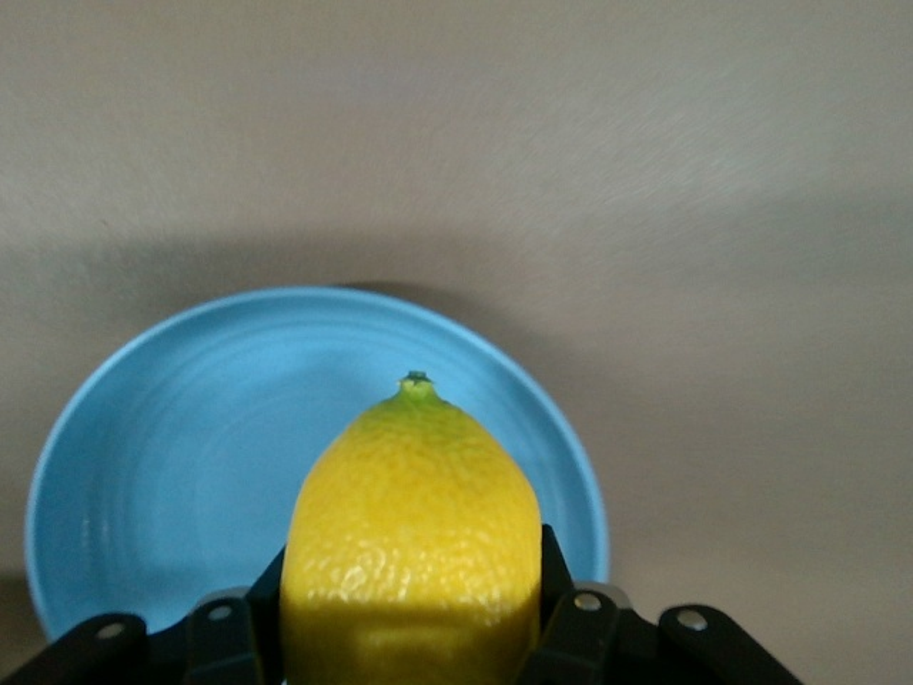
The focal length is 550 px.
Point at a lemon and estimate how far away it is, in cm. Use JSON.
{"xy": [414, 570], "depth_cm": 10.2}
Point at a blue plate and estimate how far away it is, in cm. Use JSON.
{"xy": [176, 460], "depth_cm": 20.0}
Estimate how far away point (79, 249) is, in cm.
19.5
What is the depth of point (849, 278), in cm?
20.4
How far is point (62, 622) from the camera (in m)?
0.194
